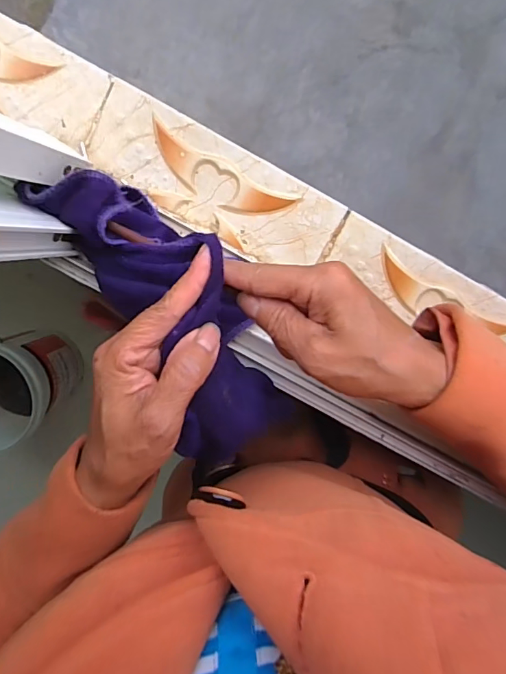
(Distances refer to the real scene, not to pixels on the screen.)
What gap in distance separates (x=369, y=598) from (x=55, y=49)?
1.291 ft

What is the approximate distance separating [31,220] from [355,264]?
22.9 centimetres

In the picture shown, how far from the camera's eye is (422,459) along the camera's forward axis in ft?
1.195

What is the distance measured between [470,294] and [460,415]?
147 mm

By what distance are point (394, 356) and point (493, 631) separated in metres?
0.117

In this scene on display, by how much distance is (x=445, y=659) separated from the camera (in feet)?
0.537

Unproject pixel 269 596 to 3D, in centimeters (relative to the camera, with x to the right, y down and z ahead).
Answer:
(0.7, 11.1, 19.8)

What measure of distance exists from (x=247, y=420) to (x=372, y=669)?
14.3cm

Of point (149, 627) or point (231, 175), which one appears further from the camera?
point (231, 175)

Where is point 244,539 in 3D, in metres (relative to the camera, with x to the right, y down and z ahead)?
(-0.004, 0.095, 0.217)

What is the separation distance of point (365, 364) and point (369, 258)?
0.140 m

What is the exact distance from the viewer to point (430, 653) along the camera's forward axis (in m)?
0.165

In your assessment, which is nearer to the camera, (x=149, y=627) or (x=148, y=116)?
(x=149, y=627)

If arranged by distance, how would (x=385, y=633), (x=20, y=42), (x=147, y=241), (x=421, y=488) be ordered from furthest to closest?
1. (x=421, y=488)
2. (x=20, y=42)
3. (x=147, y=241)
4. (x=385, y=633)

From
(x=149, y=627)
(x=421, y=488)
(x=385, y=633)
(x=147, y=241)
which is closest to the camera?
(x=385, y=633)

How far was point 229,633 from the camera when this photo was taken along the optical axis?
9.12 inches

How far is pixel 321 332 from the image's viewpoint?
239 millimetres

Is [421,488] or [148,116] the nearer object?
[148,116]

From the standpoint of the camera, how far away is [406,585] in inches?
7.35

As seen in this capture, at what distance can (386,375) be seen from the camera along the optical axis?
0.234 meters

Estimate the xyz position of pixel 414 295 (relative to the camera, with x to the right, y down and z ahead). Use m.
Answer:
(0.128, -0.034, 0.350)

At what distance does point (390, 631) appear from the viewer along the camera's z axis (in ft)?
0.558

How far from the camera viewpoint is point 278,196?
337 millimetres
